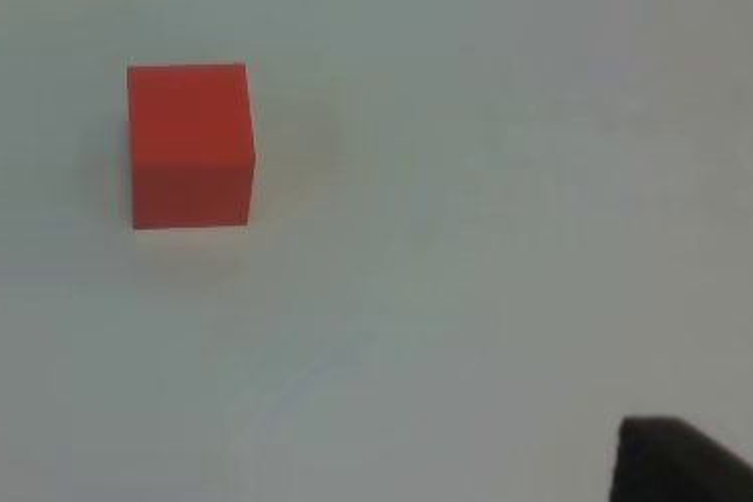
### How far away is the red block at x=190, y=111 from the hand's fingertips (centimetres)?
roughly 27 cm

